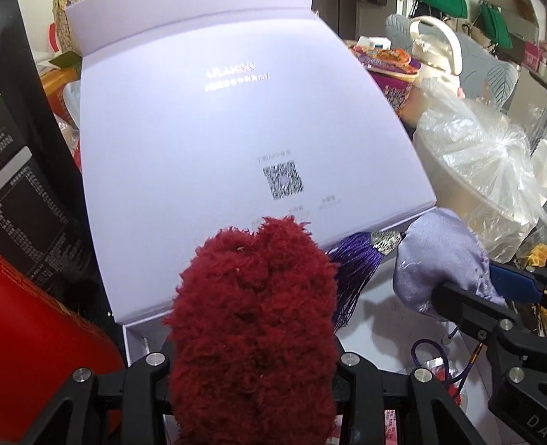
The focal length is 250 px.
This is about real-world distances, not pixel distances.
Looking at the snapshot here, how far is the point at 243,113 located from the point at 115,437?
232 millimetres

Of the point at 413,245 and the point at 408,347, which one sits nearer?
the point at 413,245

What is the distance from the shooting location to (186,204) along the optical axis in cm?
12.6

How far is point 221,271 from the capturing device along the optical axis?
0.214 feet

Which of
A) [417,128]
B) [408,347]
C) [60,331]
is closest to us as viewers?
[60,331]

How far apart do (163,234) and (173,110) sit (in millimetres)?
78

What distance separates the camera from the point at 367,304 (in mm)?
171

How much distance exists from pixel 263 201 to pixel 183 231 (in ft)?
0.14

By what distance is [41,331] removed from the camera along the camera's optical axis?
7.0cm

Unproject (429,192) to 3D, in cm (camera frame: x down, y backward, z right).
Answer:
(-2.4, -16.0, 11.5)

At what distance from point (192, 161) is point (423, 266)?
0.446 ft

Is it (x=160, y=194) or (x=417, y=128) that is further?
(x=417, y=128)

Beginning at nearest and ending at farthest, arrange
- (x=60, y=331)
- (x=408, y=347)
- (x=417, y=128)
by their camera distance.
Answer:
(x=60, y=331), (x=408, y=347), (x=417, y=128)

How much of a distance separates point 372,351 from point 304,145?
0.466ft

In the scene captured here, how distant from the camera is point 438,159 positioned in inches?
6.20

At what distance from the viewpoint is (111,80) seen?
135mm

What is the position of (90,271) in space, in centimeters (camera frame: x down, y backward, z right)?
(3.7, -16.4, -14.9)

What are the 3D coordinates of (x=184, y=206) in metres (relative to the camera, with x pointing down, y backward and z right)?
(-0.009, -0.125, -0.046)

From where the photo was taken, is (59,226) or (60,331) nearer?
(60,331)

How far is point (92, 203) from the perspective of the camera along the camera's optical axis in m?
0.12

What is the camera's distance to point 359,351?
0.491ft

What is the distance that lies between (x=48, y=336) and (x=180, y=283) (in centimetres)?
7.6

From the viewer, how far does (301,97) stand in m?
0.15
